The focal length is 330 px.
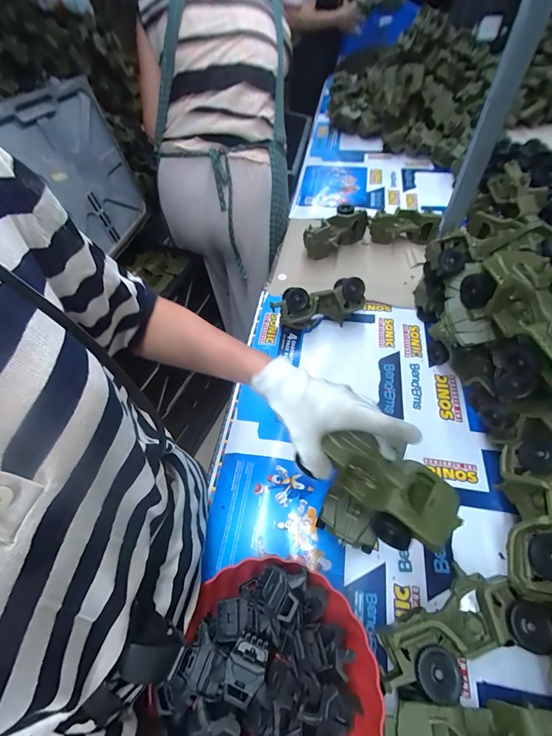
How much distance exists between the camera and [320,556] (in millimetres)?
465

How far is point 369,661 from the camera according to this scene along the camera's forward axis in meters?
0.373

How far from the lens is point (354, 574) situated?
0.451m

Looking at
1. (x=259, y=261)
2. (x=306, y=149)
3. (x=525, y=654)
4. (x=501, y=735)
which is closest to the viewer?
(x=501, y=735)

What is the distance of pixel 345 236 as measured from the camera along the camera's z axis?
33.44 inches

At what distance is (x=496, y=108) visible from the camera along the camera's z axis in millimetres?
397

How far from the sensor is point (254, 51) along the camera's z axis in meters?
0.710

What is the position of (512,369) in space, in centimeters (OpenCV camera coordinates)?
(30.4, 0.2, 42.5)

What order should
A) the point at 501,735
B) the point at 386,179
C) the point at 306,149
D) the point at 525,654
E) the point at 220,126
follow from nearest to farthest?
the point at 501,735
the point at 525,654
the point at 220,126
the point at 386,179
the point at 306,149

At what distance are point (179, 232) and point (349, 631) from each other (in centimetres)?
87.7

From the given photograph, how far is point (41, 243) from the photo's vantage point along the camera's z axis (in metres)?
0.235

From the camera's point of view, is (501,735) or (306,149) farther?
(306,149)

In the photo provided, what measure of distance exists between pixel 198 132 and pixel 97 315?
646mm

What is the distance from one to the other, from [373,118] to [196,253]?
0.769 metres

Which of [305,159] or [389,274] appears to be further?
[305,159]

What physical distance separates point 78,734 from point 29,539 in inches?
9.38

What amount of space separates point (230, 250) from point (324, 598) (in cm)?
74.7

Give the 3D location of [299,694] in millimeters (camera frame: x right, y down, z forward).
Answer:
(26, 357, 363)

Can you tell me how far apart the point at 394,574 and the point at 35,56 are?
1.993 metres

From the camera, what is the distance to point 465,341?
1.531 ft

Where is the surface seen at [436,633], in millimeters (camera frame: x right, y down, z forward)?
(175, 291, 362)

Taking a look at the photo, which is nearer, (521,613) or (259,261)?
(521,613)

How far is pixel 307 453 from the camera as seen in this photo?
1.155ft
